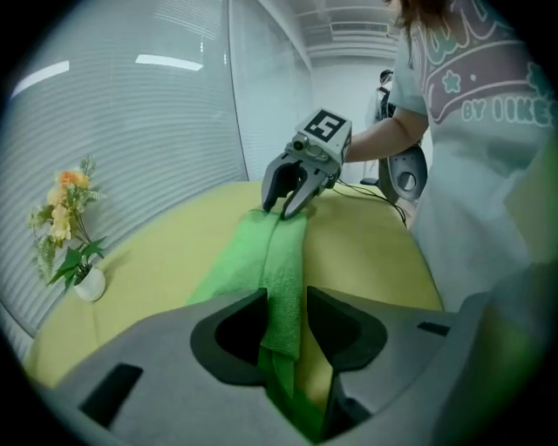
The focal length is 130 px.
Between point (314, 337) and point (261, 105), the more distant from the lens is point (261, 105).
Out of point (384, 314) and point (357, 272), closest to the camera is point (384, 314).
Along the camera's viewing axis, point (289, 207) is 201 millimeters out.
